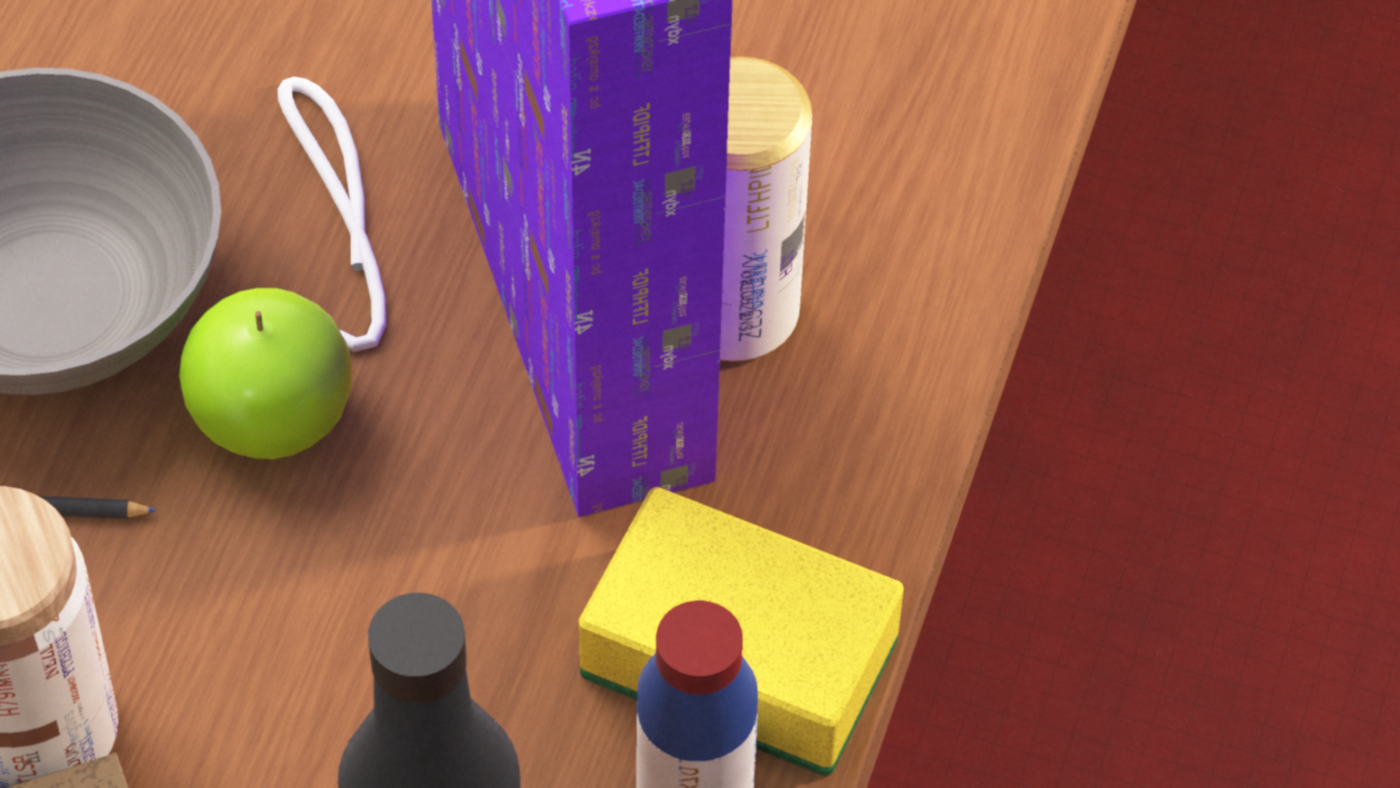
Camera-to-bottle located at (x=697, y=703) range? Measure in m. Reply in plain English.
Measured from the camera, the bottle located at (x=697, y=703) is 1.34 metres away.
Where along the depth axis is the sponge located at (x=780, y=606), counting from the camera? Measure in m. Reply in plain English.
The z-distance from the camera to the sponge located at (x=780, y=606) is 1.44 metres.
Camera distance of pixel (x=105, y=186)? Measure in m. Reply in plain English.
Seen from the camera, pixel (x=105, y=186) lies at a depth of 1.57 metres.
